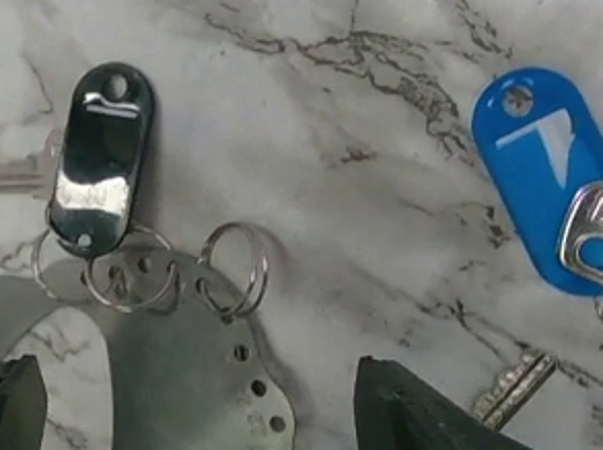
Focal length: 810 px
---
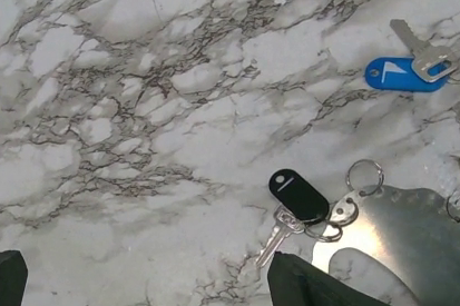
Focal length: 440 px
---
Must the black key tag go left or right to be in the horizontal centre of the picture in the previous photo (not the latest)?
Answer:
right
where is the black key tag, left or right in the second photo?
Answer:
right
